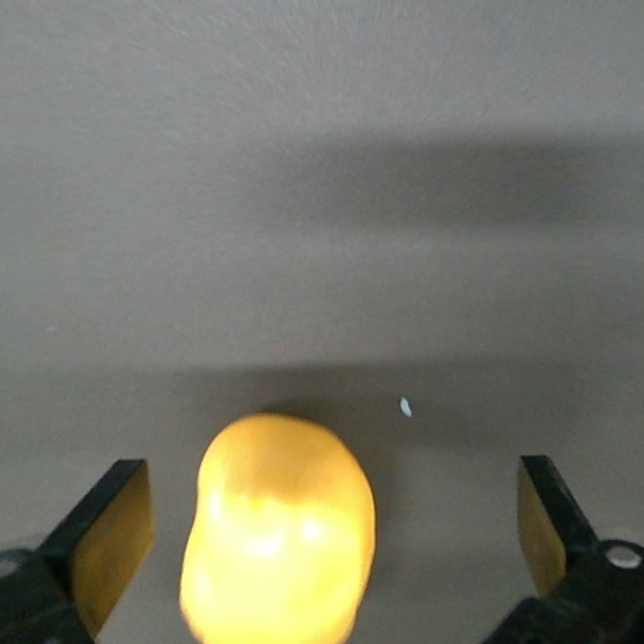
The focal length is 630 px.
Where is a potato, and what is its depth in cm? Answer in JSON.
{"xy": [278, 535], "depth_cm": 18.4}
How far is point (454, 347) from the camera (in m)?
0.226
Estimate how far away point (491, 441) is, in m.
0.237
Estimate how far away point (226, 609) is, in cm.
18.3
